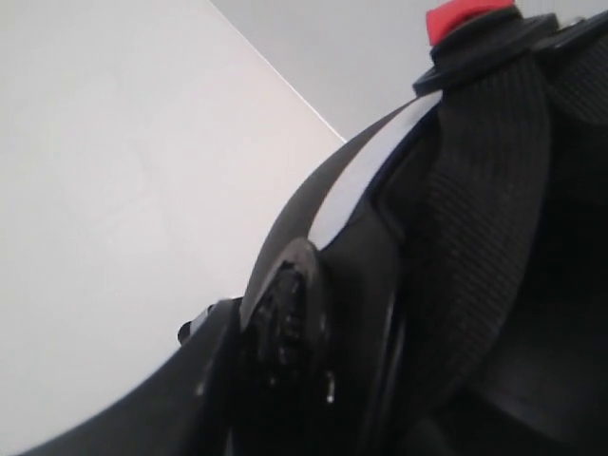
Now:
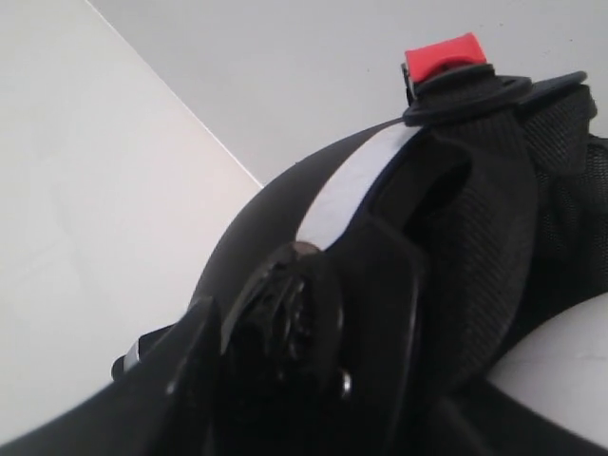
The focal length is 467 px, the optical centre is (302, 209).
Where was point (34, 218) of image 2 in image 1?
[130, 178]
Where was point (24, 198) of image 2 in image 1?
[120, 158]
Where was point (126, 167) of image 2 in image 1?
[212, 124]
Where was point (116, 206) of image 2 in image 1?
[204, 164]
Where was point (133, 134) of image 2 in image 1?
[217, 90]
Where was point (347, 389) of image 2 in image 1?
on the gripper
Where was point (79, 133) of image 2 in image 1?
[166, 92]
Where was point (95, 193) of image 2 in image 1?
[184, 151]
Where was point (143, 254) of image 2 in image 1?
[233, 211]
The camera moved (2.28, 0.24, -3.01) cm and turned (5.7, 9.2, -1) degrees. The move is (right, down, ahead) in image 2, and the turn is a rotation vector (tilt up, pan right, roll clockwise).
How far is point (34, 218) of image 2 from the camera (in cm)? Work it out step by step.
Same point in image 1: (130, 178)
Lens distortion: small
Corrected for the turn = (130, 178) rotated by (-5.7, -9.2, 1) degrees = (39, 220)
Disparity in x = 39 − 34 = 5 px, too small to triangulate
Depth by eye ≈ 74.2 cm
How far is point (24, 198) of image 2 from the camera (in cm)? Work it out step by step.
Same point in image 1: (120, 158)
Lens distortion: small
Corrected for the turn = (120, 158) rotated by (-5.7, -9.2, 1) degrees = (29, 198)
Disparity in x = 29 − 24 = 5 px, too small to triangulate
Depth by eye ≈ 75.4 cm
